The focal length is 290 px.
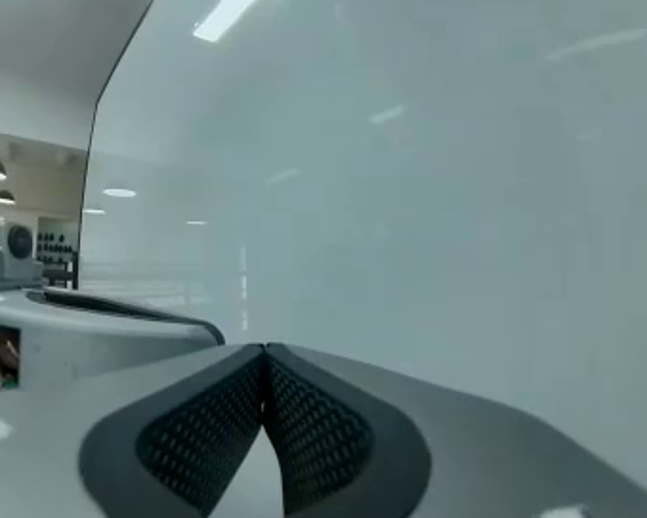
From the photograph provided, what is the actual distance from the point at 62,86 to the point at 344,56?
3.014 meters

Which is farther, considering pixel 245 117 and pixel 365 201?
pixel 245 117

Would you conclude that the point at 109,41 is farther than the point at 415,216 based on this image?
Yes

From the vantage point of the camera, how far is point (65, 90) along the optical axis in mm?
1645

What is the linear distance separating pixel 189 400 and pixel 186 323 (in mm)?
46

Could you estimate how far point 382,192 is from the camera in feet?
0.505

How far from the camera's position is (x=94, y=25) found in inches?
46.77

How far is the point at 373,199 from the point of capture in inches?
6.22

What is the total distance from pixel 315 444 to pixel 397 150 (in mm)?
136

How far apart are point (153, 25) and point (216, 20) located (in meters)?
0.315

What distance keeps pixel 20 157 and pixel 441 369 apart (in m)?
5.368

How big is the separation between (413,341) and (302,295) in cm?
7.5

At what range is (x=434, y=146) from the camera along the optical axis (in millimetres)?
134

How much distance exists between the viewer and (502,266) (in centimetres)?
12.0

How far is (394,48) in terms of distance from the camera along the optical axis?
0.140 metres

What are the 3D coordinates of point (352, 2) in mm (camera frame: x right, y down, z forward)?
(27, -168, 150)

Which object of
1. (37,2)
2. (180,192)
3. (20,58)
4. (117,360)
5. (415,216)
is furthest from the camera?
(20,58)

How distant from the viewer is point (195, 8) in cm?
28.2

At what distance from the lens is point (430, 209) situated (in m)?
0.139

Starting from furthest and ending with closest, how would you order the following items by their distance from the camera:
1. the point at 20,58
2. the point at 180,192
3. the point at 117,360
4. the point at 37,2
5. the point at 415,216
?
the point at 20,58 → the point at 37,2 → the point at 180,192 → the point at 415,216 → the point at 117,360

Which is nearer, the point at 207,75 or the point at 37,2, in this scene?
the point at 207,75

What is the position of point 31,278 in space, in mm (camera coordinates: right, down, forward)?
(-160, 19, 114)

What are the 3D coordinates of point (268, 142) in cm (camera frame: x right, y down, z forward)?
(-4.1, -9.0, 20.7)
